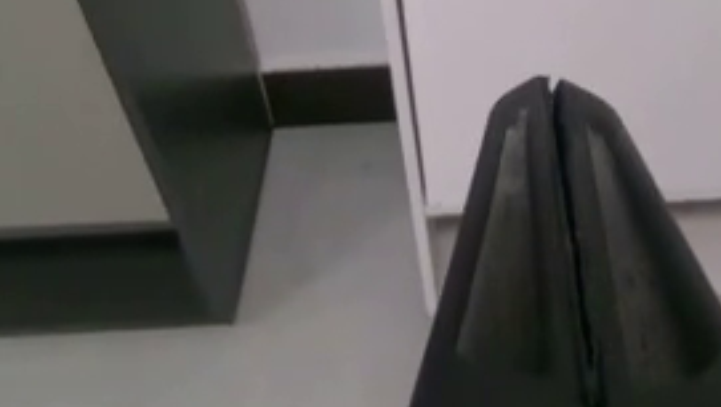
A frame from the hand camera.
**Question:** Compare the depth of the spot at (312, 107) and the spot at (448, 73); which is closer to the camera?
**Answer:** the spot at (448, 73)

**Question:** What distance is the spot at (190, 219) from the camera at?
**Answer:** 26.1 inches

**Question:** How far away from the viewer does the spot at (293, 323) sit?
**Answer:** 29.4 inches

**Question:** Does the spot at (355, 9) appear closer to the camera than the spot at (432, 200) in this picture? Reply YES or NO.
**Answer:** NO

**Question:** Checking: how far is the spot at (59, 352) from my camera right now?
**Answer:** 29.9 inches

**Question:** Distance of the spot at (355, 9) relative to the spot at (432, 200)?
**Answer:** 11.0 inches

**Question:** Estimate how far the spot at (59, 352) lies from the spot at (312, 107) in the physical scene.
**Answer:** 12.8 inches

